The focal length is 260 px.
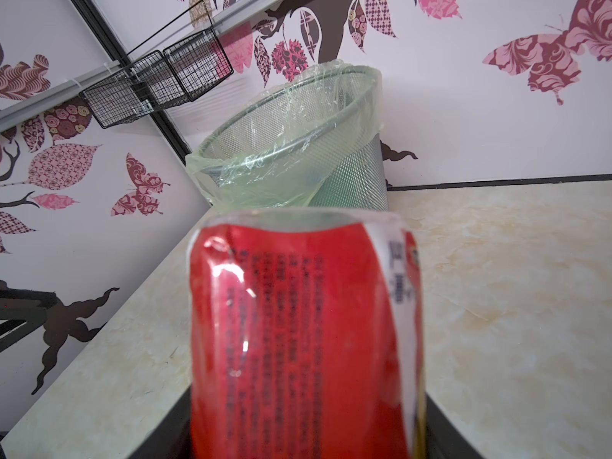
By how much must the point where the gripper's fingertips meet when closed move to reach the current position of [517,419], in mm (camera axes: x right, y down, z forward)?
(216, 133, 174)

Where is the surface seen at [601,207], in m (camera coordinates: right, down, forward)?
(0.439, -0.031, 0.387)

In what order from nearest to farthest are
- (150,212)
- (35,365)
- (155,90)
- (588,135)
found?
1. (588,135)
2. (35,365)
3. (155,90)
4. (150,212)

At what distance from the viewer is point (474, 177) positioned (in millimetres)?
541

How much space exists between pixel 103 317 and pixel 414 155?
88.6cm

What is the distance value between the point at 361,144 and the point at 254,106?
0.246 metres

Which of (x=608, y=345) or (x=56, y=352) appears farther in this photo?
(x=56, y=352)

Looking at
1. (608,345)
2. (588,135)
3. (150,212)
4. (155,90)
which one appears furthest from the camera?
(150,212)

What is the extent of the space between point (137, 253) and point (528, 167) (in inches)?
38.57

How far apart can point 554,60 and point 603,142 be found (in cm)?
15.6

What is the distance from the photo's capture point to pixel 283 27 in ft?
1.641

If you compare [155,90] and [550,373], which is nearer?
[550,373]

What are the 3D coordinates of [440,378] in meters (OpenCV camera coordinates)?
(0.161, 0.167, 0.318)

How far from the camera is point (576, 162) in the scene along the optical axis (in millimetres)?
453

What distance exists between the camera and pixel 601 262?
33.8 cm

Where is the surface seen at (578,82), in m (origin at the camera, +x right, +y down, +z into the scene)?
(0.426, -0.215, 0.397)

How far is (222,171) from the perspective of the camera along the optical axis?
0.258 m

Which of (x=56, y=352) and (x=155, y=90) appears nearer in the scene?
(x=56, y=352)

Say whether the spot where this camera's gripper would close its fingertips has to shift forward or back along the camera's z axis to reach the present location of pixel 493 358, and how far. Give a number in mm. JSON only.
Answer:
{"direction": "forward", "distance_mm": 215}

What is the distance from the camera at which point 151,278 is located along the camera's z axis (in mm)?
713

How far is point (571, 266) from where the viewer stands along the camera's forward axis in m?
0.348

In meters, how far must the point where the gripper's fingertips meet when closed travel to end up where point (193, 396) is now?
0.048

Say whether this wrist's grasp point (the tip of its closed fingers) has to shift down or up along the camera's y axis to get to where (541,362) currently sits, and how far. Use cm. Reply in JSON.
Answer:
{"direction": "down", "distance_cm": 9.1}

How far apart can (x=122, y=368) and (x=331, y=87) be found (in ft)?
2.088

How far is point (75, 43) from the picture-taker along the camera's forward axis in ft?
2.011

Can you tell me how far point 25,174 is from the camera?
557 millimetres

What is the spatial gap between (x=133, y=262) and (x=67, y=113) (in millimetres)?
393
